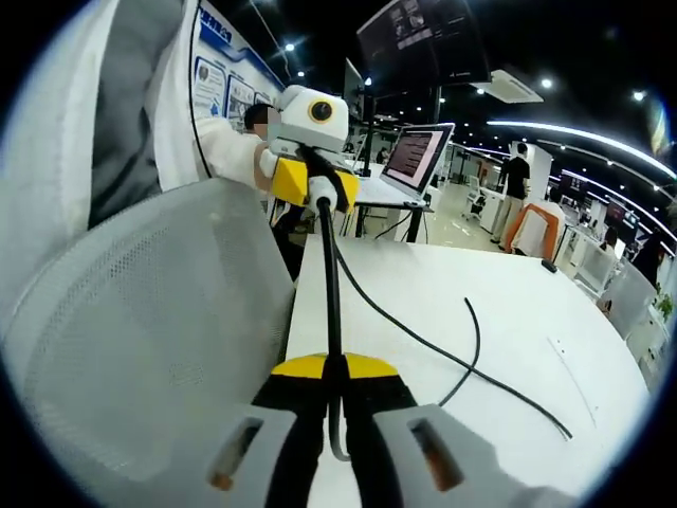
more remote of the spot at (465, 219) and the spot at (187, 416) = spot at (465, 219)
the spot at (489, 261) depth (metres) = 0.648
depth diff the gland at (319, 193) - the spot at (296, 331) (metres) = -0.169
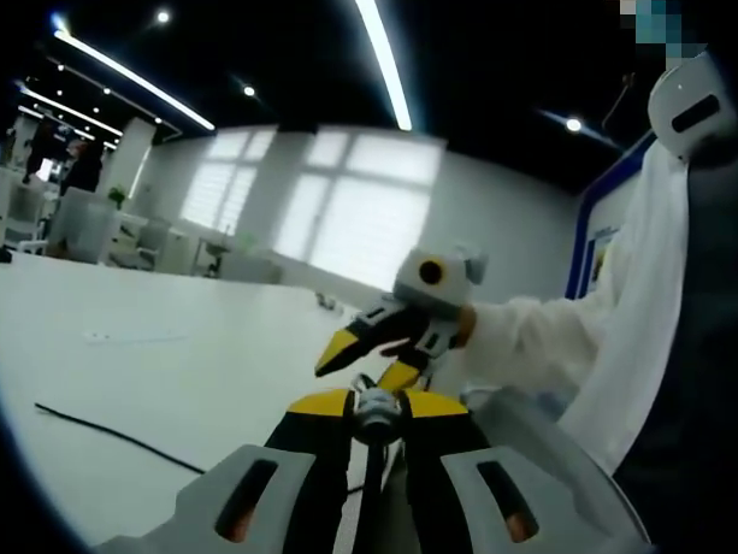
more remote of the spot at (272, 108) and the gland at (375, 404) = spot at (272, 108)
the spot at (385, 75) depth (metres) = 1.481
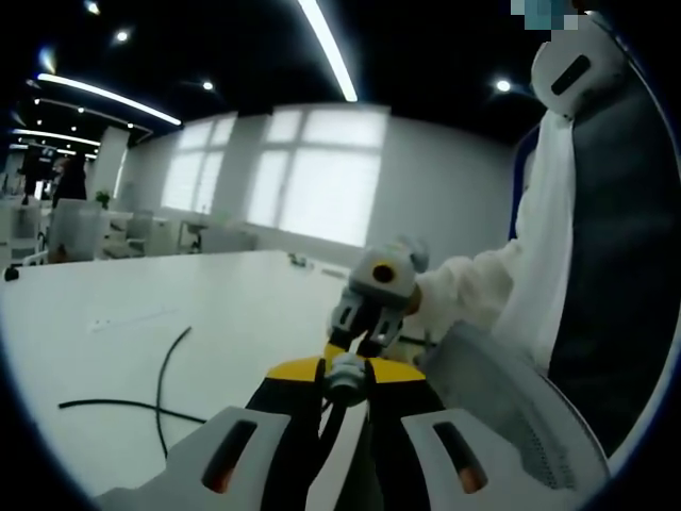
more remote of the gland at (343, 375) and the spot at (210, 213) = spot at (210, 213)
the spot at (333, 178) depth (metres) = 2.434
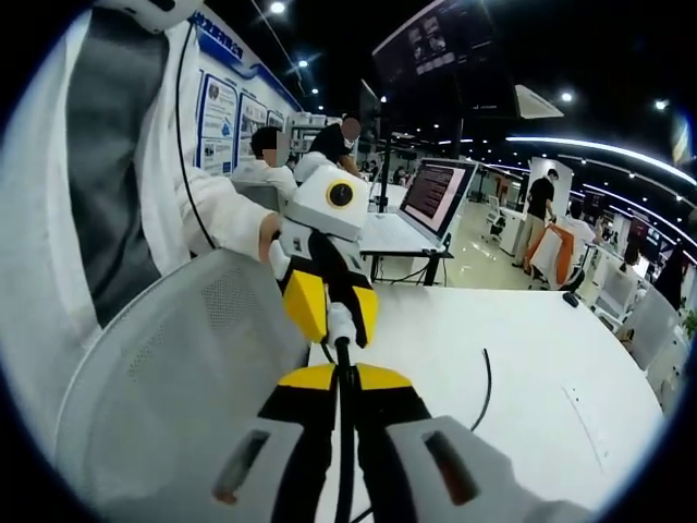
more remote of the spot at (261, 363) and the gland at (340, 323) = spot at (261, 363)
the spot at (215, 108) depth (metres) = 1.543
